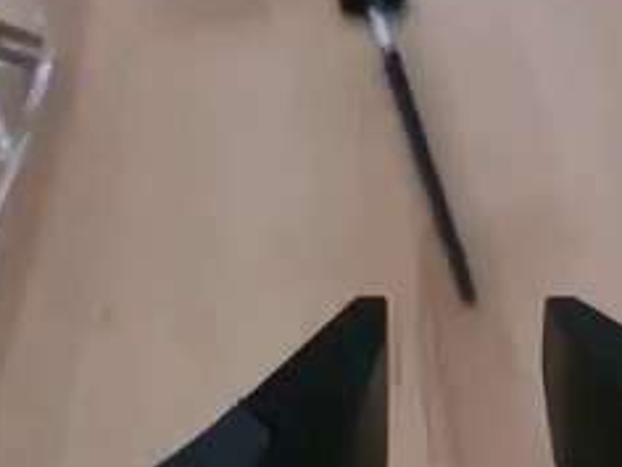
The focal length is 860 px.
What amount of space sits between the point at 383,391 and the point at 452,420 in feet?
0.401

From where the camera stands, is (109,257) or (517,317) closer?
(517,317)

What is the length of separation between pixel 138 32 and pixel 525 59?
0.460ft

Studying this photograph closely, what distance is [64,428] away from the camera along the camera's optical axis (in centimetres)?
21.7

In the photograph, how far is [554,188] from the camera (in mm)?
249

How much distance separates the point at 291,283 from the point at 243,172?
0.046 metres

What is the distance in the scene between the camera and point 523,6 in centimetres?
30.5

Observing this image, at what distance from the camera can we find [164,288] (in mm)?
241

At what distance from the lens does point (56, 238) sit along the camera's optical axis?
0.256 meters

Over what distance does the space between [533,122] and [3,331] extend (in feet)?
0.549

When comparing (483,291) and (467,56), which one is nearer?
(483,291)

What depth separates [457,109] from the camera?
0.275 metres

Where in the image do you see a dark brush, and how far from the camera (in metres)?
[412,130], 0.268 metres

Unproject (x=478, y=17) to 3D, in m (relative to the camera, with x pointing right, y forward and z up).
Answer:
(0.061, 0.304, 0.079)

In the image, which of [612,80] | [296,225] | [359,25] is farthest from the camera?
[359,25]

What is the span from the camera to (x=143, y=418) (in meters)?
0.217

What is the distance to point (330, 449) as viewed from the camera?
0.068m

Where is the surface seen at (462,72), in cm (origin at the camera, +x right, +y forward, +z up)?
(5.2, 28.6, 5.5)
